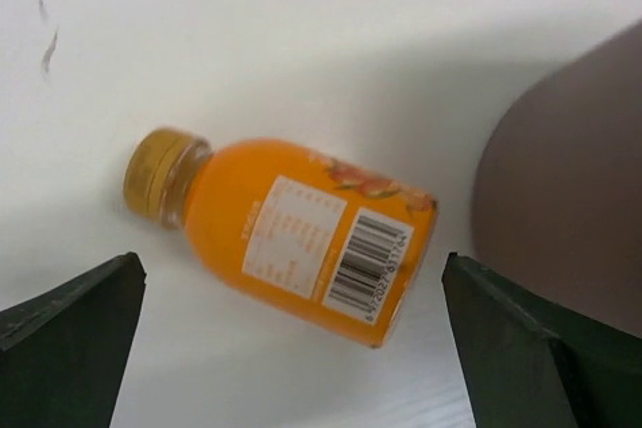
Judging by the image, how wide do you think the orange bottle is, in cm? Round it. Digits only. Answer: 6
